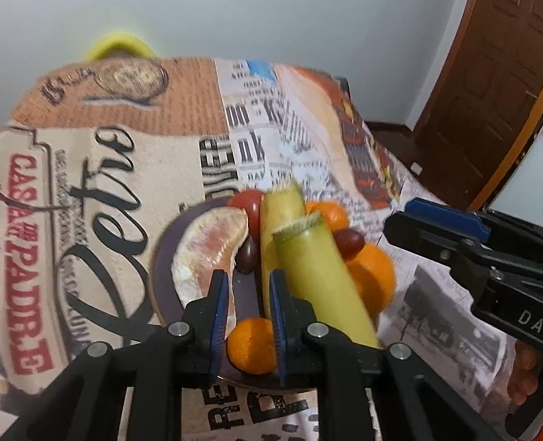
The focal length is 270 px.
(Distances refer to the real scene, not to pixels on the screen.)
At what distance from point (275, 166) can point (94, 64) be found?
0.363m

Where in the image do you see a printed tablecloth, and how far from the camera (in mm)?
[75, 189], 228 mm

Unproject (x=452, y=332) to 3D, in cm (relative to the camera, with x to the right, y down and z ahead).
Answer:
(19.9, 12.3, 23.0)

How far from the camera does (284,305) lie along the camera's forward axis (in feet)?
0.308

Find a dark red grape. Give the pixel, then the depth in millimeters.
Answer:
(247, 255), 211 millimeters

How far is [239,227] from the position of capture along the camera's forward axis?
212 millimetres

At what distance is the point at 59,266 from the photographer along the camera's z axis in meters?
0.173

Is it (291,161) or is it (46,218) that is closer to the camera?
(46,218)

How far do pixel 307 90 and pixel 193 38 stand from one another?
0.847 metres

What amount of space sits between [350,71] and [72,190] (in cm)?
161.9

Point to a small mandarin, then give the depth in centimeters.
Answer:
[252, 343], 14.7 centimeters

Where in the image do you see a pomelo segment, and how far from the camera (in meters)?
(208,247), 0.197 meters

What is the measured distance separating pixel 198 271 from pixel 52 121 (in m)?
0.299

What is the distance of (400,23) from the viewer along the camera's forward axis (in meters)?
1.211

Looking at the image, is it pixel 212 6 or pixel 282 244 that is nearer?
pixel 282 244

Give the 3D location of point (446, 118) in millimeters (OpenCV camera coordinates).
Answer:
(1335, -744, 1619)

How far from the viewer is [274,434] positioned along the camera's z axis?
14.2cm

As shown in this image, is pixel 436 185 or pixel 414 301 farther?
pixel 436 185

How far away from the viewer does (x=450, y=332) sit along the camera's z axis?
0.754 ft

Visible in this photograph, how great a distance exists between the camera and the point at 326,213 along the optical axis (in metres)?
0.195

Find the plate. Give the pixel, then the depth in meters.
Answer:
(164, 251), 0.195 meters

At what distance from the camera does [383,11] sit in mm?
1123
